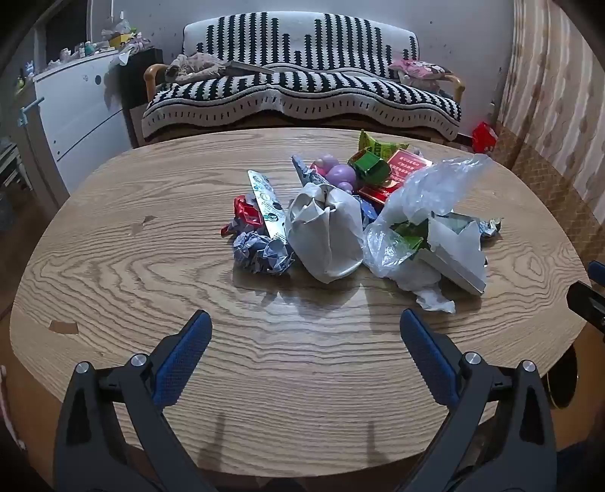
The surface at (x=326, y=409) is how far from the camera? (in centimeters) Digits only. -> 13.6
Compute the depth of the surface at (x=423, y=361) in camera coordinates. (in centimeters) Digits only. -> 8.0
Which one's nearer, the surface at (x=133, y=133) or the wooden table at (x=114, y=265)? -> wooden table at (x=114, y=265)
Locate a striped sofa and estimate the distance from the camera (centimeters). -> (x=303, y=87), 83.8 cm
